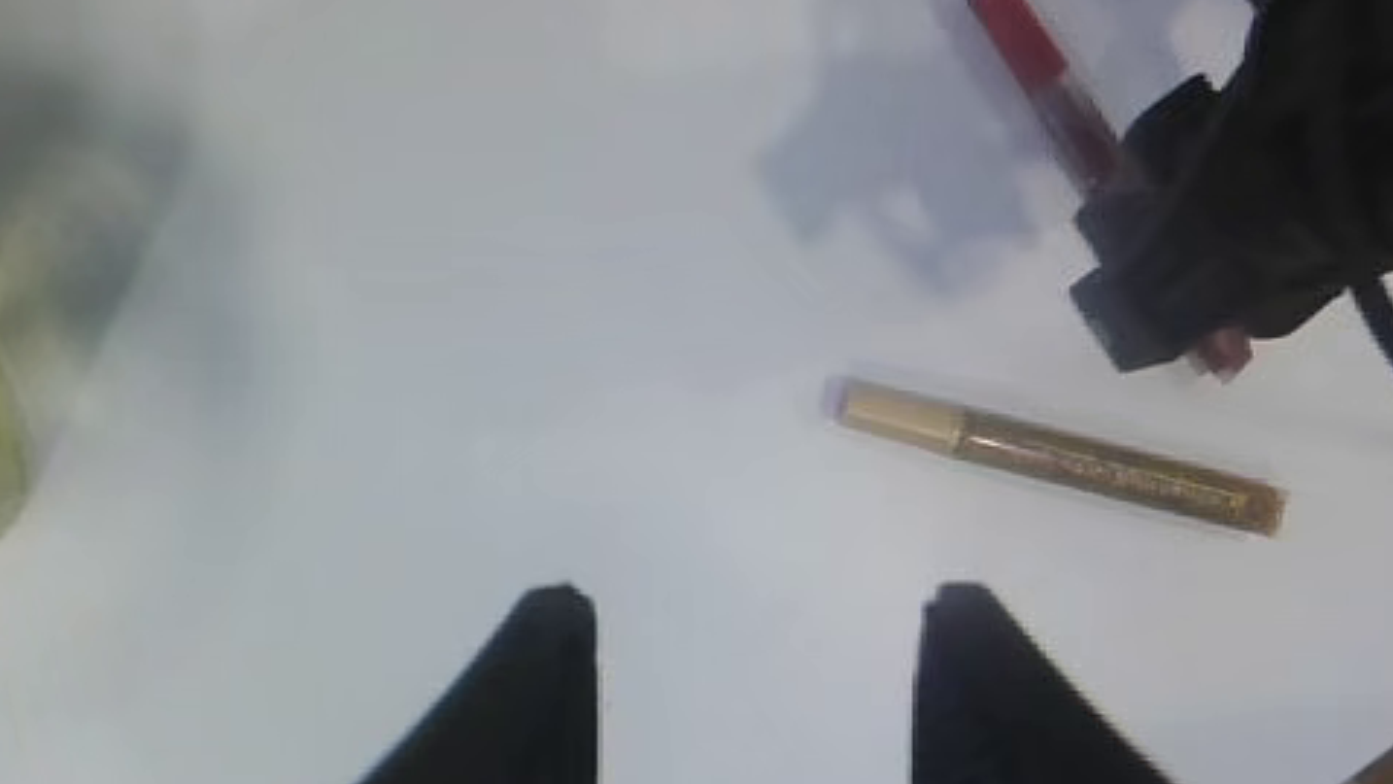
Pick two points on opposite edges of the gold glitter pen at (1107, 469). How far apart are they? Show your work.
Actual size ≈ 12.8 cm
Edges: (837, 402), (1281, 513)
Apparent size = sqrt((1281 - 837)^2 + (513 - 402)^2) = 458 px
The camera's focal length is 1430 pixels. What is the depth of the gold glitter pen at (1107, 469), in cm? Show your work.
Depth = focal length * actual size / apparent size = 1430 * 12.8 / 458 = 40.0 cm
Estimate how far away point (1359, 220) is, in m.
0.244
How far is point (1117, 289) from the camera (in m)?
0.292
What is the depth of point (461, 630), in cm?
37.2
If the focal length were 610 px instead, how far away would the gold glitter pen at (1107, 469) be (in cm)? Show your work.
Depth = focal length * actual size / apparent size = 610 * 12.8 / 458 = 17.0 cm
